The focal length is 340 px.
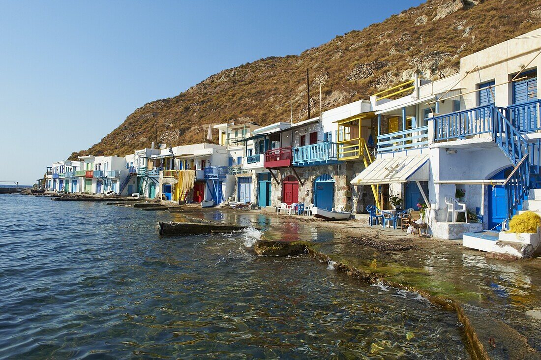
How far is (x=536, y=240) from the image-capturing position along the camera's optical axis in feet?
28.8

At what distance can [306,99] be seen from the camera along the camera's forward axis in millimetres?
56625

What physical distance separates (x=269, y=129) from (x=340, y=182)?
435 inches

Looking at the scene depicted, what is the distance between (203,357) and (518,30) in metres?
47.6

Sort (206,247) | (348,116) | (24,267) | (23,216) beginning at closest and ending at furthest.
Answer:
(24,267)
(206,247)
(348,116)
(23,216)

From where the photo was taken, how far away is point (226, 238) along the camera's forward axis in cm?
1494

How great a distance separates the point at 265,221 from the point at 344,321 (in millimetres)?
15175

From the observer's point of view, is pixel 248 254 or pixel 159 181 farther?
pixel 159 181

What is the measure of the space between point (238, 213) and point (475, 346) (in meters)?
24.6

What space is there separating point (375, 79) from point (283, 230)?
3939 centimetres

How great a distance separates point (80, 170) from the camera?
67.8 m

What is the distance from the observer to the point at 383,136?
1642 centimetres

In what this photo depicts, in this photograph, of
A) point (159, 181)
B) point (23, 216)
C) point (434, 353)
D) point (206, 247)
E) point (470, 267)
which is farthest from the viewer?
point (159, 181)

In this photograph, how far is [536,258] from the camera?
28.1 ft

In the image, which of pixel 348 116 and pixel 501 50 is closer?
pixel 501 50

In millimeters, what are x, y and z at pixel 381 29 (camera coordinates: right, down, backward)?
(21476, -29062, -65438)

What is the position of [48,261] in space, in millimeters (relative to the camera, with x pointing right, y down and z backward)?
(-7273, 2682, -11117)

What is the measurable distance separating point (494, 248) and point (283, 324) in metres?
7.15

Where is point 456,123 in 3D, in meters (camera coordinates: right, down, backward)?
(6.79, -2.06, -12.41)

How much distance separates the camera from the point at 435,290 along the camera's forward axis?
252 inches

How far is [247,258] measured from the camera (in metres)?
10.7

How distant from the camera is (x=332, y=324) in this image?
5.61 meters

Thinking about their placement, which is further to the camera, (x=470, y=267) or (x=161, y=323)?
(x=470, y=267)
